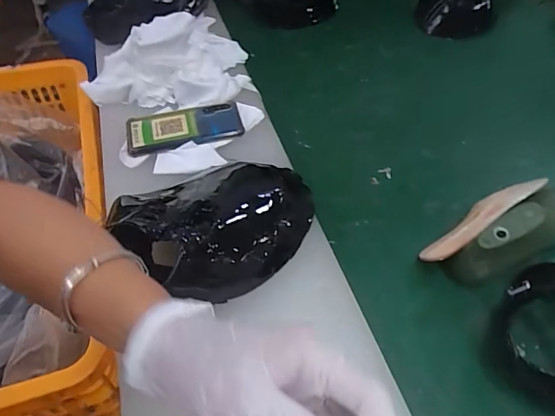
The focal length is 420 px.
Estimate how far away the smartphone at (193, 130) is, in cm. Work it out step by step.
Opposite edges: (126, 139), (240, 116)
Physical size parallel to the image plane ≈ 16.4 cm
Size in the image = √((240 − 126)² + (139 − 116)²) = 116 px
Distance = focal length × physical size ÷ size in the image = 420 × 16.4 ÷ 116 = 59.4 cm
